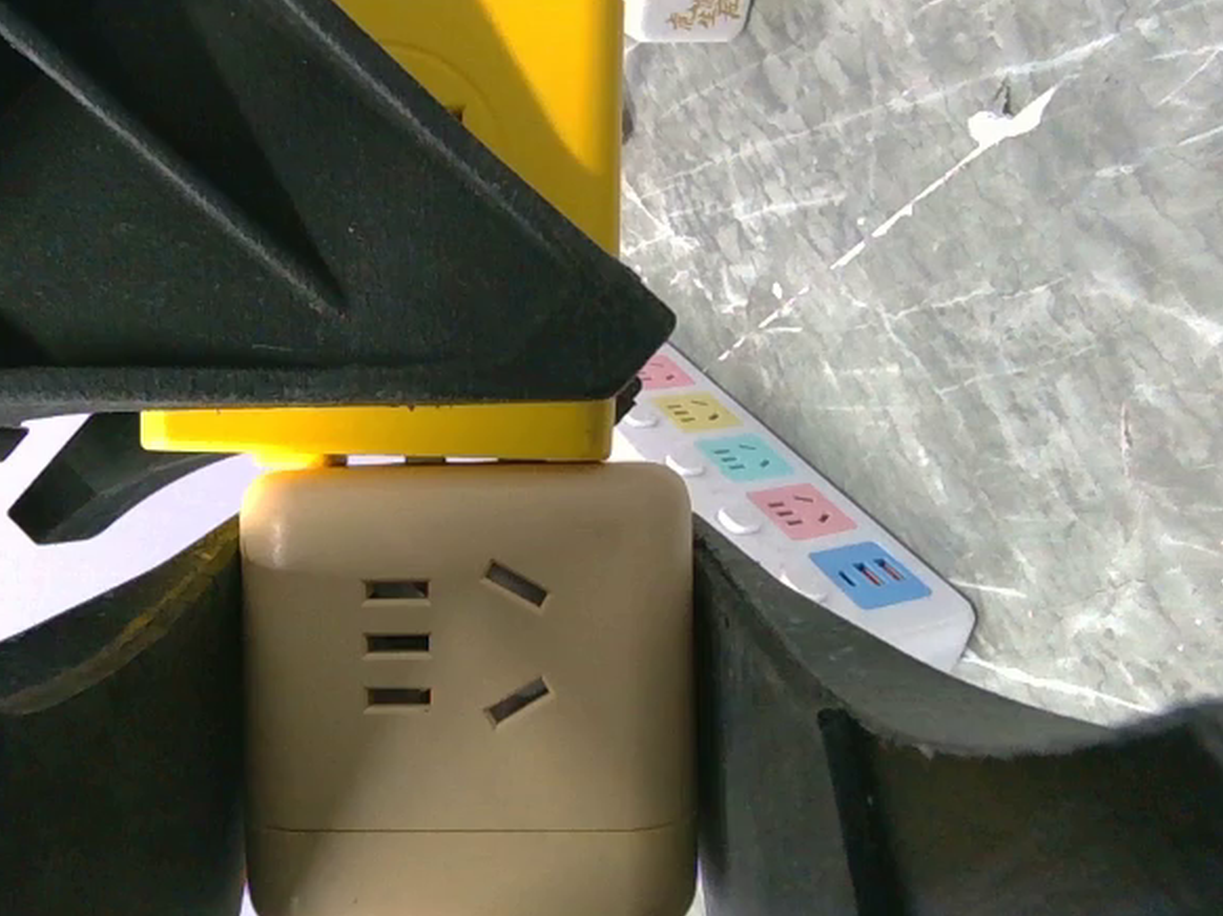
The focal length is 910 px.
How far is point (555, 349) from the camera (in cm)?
10.4
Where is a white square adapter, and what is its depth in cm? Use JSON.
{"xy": [471, 784], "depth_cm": 10.7}
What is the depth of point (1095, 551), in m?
0.282
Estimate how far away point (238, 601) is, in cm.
11.7
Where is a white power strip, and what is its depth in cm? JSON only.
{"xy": [782, 511], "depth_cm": 37.0}
